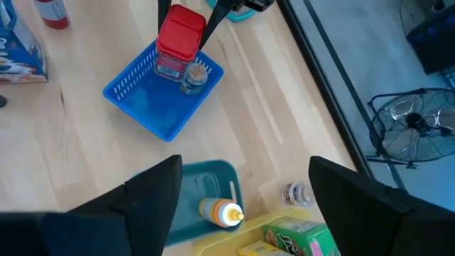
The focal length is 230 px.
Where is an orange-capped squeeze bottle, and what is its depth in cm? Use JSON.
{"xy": [221, 212], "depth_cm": 28.7}
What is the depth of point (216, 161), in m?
0.339
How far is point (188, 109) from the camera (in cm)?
39.8
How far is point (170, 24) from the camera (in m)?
0.275
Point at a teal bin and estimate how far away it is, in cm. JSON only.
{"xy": [192, 195], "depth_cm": 36.8}
